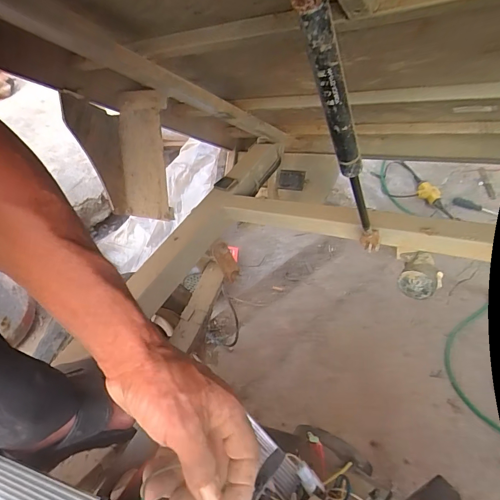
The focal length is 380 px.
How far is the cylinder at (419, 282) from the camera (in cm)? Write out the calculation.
Opposite edges: (397, 281), (440, 281)
Physical span ≈ 6.2 cm
Span in pixels = 440 - 397 = 43 px
Distance from the camera = focal length * physical span / span in pixels = 380 * 6.2 / 43 = 54.8 cm
